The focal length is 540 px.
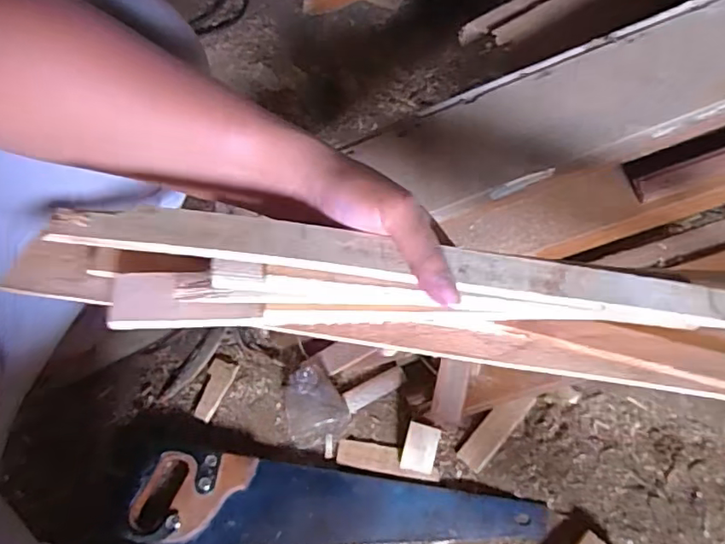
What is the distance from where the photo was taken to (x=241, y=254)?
0.317m

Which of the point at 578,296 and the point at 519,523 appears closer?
the point at 578,296

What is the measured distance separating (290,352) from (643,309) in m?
0.481

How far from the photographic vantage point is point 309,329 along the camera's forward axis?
13.89 inches

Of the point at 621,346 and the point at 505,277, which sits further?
the point at 621,346

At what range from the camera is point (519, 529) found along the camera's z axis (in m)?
0.638

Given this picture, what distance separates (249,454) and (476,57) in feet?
2.344

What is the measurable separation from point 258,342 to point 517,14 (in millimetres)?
553

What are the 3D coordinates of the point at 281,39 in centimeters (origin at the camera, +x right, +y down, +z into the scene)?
(-14.1, -40.7, 96.9)

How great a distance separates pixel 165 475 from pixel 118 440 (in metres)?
0.085

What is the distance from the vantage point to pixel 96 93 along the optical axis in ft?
1.085

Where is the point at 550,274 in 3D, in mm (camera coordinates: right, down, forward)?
(122, 2, 350)

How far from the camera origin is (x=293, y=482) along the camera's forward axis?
659 mm

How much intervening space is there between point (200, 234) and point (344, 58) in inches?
28.46

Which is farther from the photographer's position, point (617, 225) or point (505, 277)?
point (617, 225)

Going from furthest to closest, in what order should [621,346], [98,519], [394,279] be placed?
[98,519]
[621,346]
[394,279]

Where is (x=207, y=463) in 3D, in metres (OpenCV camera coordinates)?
(-0.186, 0.230, 0.651)

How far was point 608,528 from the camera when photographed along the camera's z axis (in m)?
0.634

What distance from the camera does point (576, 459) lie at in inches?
26.31

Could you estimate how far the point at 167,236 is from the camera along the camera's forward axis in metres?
0.312

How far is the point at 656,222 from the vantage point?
0.632 m

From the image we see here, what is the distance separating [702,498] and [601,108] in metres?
0.478

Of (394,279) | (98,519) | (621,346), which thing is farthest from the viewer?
(98,519)
